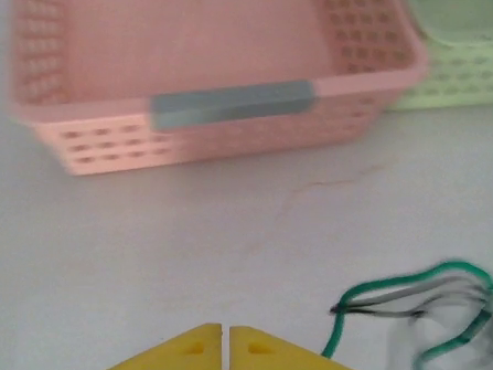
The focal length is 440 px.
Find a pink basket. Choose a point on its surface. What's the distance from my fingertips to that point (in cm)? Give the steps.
Where the fingertips would meet: pixel (228, 348), depth ≈ 9.4 cm
Pink basket: pixel (172, 43), depth ≈ 31.7 cm
Forward = object depth - fingertip depth = 31.7 - 9.4 = 22.3 cm
Right of the fingertips ≈ -3.7 cm
Down from the fingertips ≈ -14.0 cm
Straight-line distance = sqrt(forward^2 + right^2 + down^2) = sqrt(22.3^2 + (-3.7)^2 + (-14.0)^2) = 26.6 cm
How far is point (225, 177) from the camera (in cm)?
27.9
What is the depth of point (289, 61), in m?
0.315
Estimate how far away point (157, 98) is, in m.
0.201
